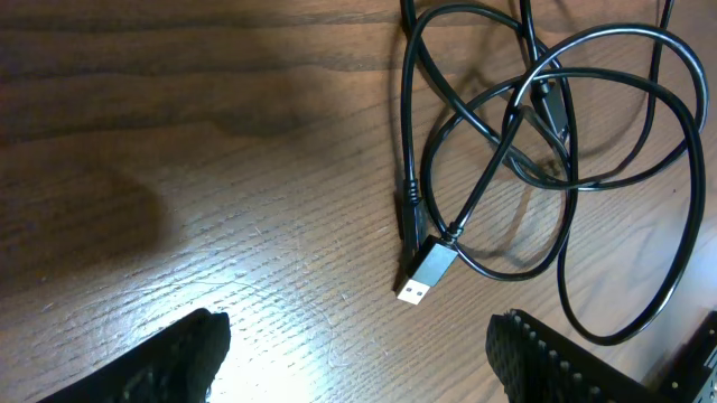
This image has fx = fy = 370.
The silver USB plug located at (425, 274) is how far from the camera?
It's 16.6 cm away.
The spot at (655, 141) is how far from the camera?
It's 30.0 cm away.
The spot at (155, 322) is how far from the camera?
It's 11.8 cm away.
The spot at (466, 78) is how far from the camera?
It's 17.6 cm away.
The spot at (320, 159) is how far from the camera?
It's 14.1 cm away.
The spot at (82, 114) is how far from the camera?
It's 10.1 cm away.
